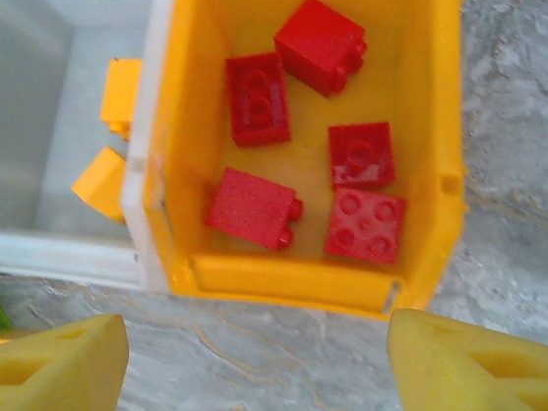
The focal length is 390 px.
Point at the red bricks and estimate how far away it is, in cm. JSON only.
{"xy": [258, 96], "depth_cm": 21.4}
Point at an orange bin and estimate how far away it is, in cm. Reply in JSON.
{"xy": [443, 146], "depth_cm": 14.1}
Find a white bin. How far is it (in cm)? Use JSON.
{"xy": [46, 67], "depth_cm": 24.7}
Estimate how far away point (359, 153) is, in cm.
19.9
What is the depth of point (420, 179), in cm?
15.8
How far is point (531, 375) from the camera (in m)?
0.07
